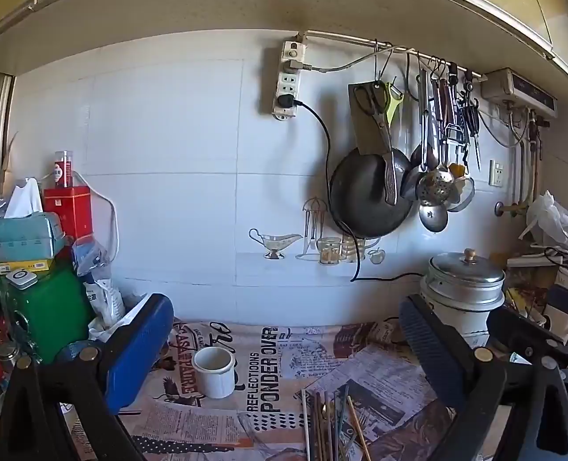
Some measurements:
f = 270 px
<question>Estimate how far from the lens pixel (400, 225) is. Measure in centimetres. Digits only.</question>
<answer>66.0</answer>
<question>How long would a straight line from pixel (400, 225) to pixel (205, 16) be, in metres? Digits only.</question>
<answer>0.714</answer>
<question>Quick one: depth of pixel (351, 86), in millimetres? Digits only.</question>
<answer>556</answer>
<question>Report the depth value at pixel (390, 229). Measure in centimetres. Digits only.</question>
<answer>65.1</answer>
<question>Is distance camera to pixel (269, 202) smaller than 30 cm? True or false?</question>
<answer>False.</answer>
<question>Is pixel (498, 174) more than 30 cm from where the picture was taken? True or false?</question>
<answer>True.</answer>
